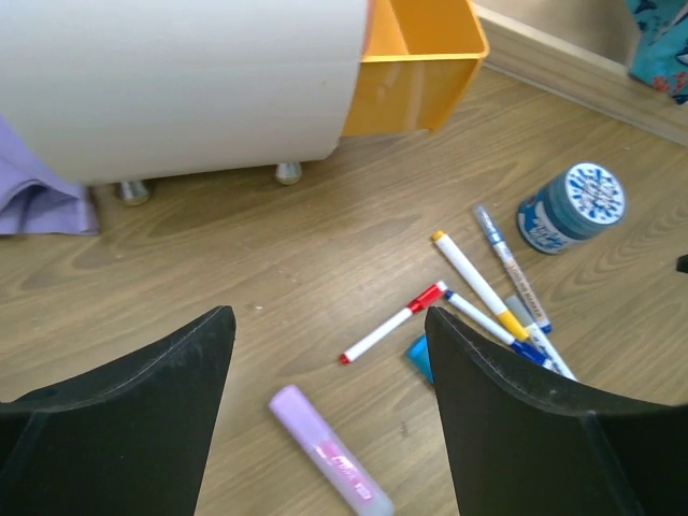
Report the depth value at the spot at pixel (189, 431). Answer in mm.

108 mm

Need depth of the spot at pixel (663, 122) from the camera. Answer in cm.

49.1 cm

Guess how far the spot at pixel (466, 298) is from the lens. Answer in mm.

379 mm

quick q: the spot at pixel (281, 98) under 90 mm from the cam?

no

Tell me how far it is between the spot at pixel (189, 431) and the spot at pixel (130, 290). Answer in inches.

9.6 in

